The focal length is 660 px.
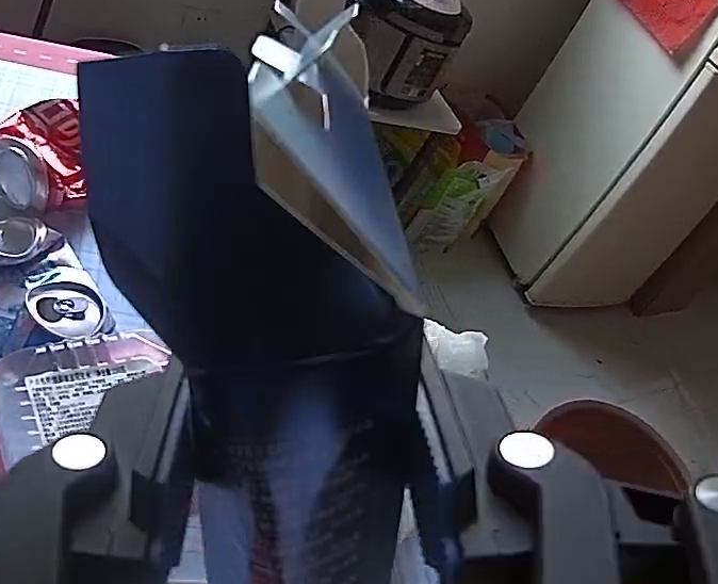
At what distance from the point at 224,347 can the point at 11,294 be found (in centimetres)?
37.2

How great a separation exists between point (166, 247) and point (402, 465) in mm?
51

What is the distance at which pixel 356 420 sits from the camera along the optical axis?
0.310 feet

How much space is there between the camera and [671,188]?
1599mm

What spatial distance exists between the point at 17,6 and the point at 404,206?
3.653 ft

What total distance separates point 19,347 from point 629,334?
1.975 meters

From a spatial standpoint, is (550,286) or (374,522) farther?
(550,286)

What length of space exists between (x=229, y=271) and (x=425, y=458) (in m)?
0.038

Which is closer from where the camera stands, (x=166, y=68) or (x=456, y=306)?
(x=166, y=68)

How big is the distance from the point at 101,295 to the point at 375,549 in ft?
1.246

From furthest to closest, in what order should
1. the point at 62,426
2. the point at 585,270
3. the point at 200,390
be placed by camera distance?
1. the point at 585,270
2. the point at 62,426
3. the point at 200,390

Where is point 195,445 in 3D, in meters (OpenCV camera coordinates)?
(-0.024, 0.024, 0.097)

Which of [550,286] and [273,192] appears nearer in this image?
[273,192]

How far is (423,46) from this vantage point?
1.240 m

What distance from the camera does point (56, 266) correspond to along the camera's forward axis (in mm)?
424

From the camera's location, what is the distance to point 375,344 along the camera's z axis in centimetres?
9.1

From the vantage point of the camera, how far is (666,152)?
1.465m

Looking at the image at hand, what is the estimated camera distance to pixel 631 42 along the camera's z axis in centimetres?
148.7

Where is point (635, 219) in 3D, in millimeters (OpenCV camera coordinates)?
(748, -171, 1657)

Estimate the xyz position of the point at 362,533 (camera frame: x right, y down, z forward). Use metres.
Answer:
(0.001, 0.040, 0.103)

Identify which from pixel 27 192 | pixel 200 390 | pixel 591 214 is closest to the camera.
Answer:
pixel 200 390

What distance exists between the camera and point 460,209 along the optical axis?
1.741 meters

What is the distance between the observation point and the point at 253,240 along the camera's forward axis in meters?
0.078
